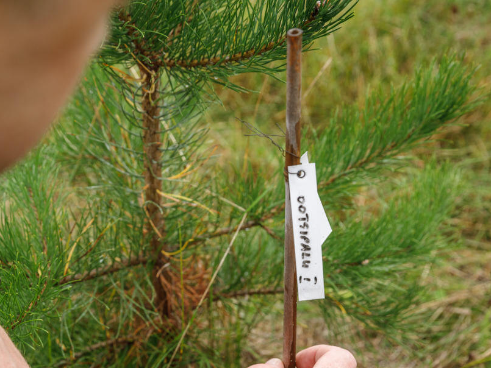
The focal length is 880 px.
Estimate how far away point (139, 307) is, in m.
0.62
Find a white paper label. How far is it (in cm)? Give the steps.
Pixel: (307, 230)
Endpoints: (304, 155), (313, 298)
Apparent size = sqrt((313 - 304)^2 + (298 - 155)^2) = 143 px
Actual size ≈ 7.3 cm
Depth = focal length * actual size / apparent size = 880 * 7.3 / 143 = 44.9 cm
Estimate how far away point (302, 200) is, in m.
0.44
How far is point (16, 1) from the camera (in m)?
0.30
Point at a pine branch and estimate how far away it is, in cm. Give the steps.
Pixel: (104, 270)
Endpoints: (58, 283), (146, 258)
Apparent size = sqrt((146 - 58)^2 + (283 - 258)^2) = 91 px
Actual size ≈ 6.3 cm
Depth = focal length * actual size / apparent size = 880 * 6.3 / 91 = 60.9 cm
